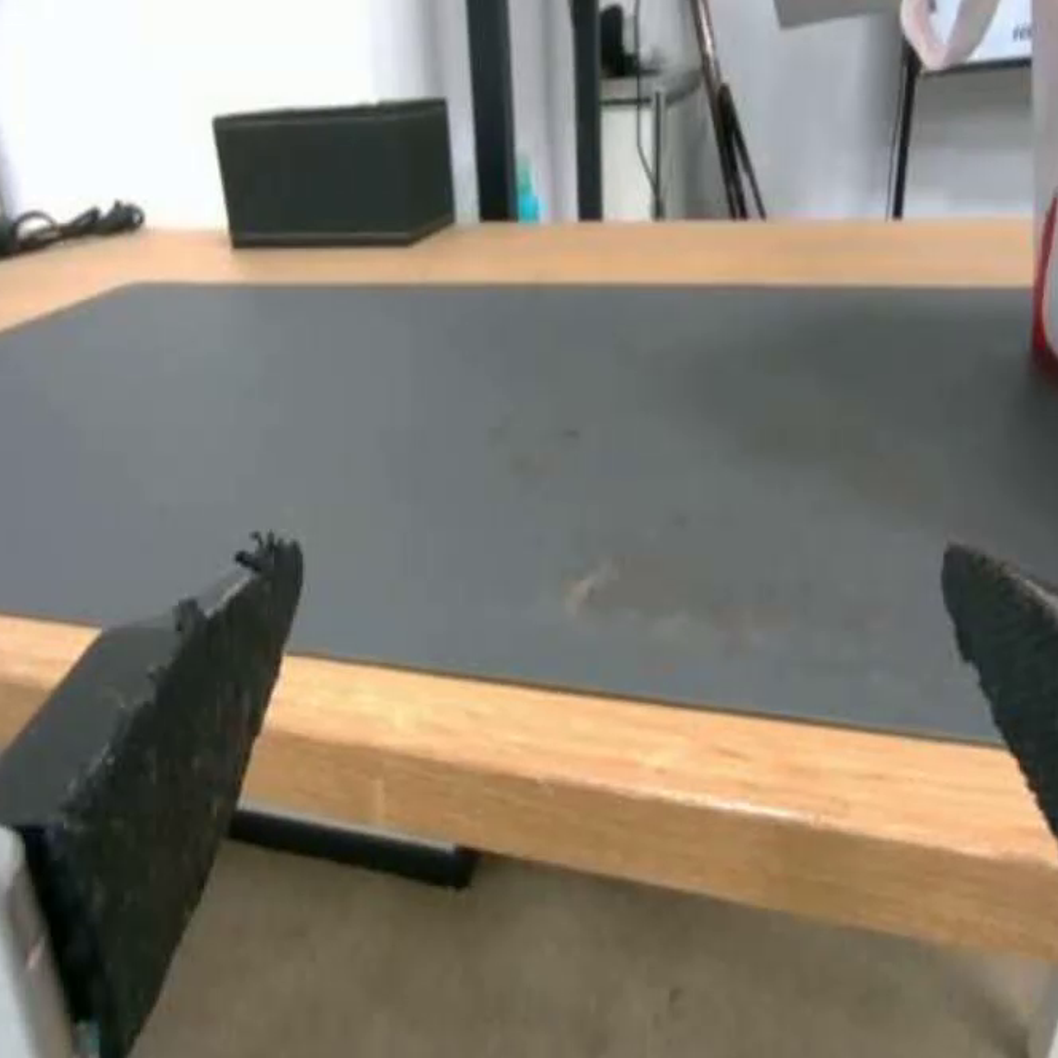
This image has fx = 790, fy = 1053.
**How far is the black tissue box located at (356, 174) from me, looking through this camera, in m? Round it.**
About 0.73 meters.

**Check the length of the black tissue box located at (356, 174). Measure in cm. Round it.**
About 22 centimeters.

